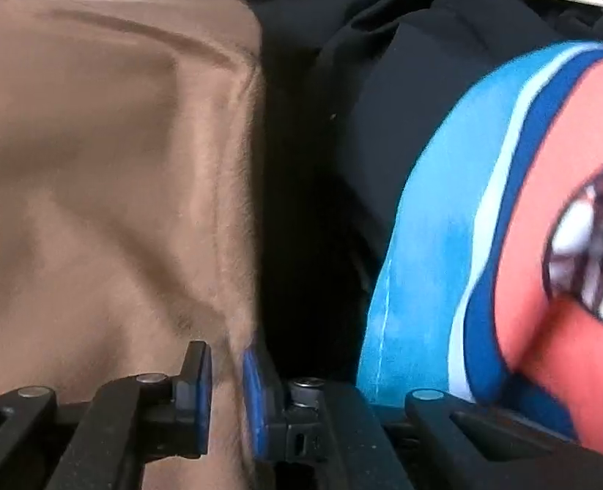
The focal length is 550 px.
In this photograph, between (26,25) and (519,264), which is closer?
(519,264)

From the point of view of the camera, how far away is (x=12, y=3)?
220 mm

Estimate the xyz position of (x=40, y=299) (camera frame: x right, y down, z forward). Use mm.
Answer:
(-87, 19, 169)

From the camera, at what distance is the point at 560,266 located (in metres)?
0.10

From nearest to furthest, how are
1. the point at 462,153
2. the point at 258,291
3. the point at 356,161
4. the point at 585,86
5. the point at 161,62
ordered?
the point at 585,86 → the point at 462,153 → the point at 258,291 → the point at 161,62 → the point at 356,161

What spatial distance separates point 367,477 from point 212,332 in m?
0.12

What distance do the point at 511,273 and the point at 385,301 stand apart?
5.2 cm

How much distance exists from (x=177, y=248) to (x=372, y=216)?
0.328 ft

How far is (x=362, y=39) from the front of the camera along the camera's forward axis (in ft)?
0.98

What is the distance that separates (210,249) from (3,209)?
0.08m

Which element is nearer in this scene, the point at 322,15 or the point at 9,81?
the point at 9,81

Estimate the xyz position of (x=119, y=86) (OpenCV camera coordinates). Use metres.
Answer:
(-0.075, -0.066, 0.212)

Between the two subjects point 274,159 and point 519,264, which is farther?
point 274,159

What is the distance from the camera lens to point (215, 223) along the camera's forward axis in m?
0.20

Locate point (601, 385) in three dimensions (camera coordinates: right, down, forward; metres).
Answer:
(0.063, 0.029, 0.099)

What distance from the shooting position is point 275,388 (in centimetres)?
10.5

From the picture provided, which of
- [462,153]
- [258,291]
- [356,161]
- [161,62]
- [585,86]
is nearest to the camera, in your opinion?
[585,86]

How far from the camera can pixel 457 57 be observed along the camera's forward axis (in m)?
0.27

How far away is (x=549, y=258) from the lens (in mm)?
102

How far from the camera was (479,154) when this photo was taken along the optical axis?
127 millimetres

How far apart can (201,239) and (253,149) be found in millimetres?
44

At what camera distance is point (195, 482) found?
0.16 m

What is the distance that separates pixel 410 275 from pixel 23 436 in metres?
0.11
